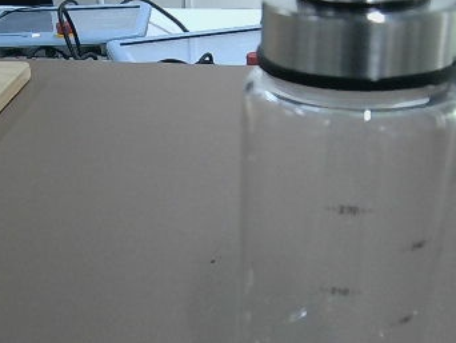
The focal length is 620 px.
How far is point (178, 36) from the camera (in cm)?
98.9
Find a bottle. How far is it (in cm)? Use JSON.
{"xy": [355, 96], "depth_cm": 14.8}
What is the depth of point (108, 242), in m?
0.356
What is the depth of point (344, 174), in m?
0.153
